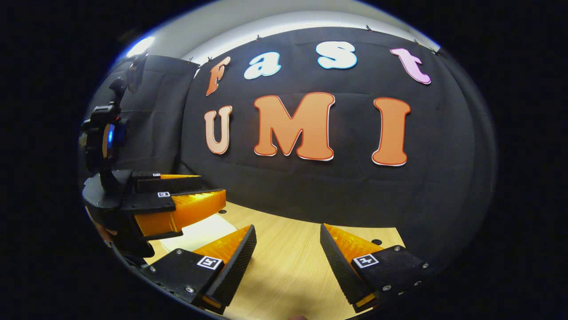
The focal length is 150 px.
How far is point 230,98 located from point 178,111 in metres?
0.573

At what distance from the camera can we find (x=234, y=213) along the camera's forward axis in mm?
740

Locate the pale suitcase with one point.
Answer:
[199,231]

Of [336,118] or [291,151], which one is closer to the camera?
[336,118]

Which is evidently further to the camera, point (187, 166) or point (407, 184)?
point (187, 166)

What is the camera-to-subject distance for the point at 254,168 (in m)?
0.691

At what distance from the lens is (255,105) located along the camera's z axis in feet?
2.026

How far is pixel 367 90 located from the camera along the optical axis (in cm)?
41.3

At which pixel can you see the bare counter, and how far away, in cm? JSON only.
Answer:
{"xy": [284, 271], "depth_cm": 34.7}

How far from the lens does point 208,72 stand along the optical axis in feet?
2.485

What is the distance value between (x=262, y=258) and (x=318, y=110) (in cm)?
67.4

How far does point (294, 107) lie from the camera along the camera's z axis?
1.786ft

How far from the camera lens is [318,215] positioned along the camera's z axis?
24.96 inches

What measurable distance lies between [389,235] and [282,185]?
0.612 m

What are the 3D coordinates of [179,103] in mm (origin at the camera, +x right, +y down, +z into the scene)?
(-879, -570, 815)

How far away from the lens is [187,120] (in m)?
0.874

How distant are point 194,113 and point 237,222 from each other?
0.906 metres

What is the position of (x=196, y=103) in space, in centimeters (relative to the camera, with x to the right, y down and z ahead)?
(-68.2, -52.5, 82.5)

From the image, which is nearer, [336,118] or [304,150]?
[336,118]
